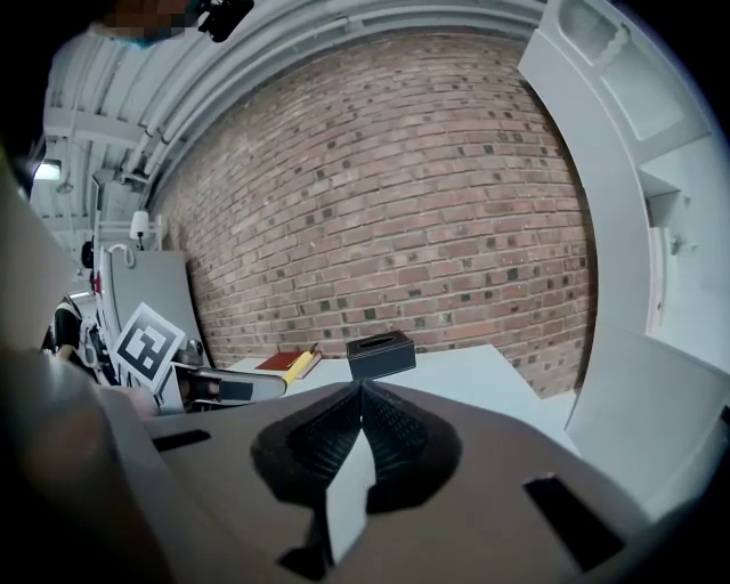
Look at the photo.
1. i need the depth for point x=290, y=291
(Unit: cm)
69.9 cm.
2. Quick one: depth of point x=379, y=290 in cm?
61.0 cm.
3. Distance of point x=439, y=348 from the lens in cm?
58.5 cm.
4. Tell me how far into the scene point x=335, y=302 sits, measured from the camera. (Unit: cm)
65.7 cm.
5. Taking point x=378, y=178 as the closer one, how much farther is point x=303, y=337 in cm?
16.5 cm.
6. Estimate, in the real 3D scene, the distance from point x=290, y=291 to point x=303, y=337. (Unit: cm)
20.6 cm.
